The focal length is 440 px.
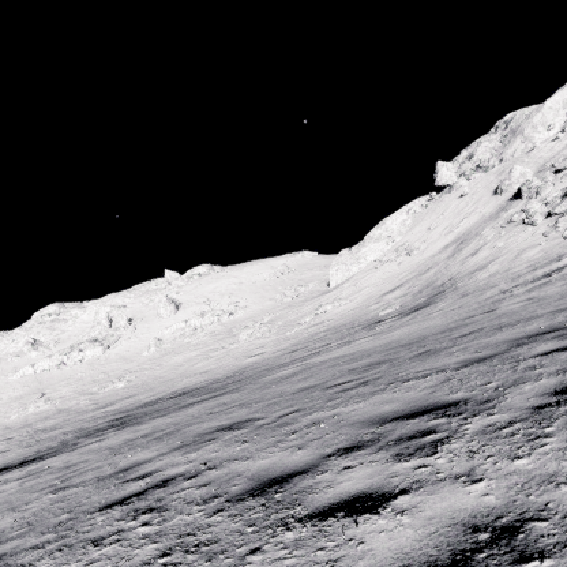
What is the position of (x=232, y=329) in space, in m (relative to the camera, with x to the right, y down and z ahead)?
(-5.52, 5.19, 47.42)

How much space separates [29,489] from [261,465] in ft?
22.1

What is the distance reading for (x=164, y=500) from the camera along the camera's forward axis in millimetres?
4262

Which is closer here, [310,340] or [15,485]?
[15,485]

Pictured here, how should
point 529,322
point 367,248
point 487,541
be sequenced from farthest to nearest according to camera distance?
1. point 367,248
2. point 529,322
3. point 487,541

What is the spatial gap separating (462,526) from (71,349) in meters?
59.1

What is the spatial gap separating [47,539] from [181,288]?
64416 mm

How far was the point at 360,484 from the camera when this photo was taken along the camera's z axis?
310 centimetres

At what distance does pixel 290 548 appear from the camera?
2486 millimetres

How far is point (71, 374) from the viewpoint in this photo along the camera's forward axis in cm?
4906

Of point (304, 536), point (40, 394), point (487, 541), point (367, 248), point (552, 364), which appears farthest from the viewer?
point (367, 248)

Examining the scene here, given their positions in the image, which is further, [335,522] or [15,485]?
[15,485]

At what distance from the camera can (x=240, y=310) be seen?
52180mm

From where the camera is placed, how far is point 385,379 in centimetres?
730

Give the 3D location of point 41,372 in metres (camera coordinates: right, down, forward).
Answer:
(-28.48, 10.78, 51.70)

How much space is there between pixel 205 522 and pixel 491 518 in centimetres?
220

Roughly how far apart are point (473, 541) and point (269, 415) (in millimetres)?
5596

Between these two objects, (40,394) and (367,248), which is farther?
(367,248)

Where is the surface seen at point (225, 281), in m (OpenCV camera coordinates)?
(-8.44, 0.03, 64.67)

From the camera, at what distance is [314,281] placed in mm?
54346

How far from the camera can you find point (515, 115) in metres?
48.5

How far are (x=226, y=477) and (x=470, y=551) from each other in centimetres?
295

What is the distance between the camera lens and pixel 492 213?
35331 millimetres
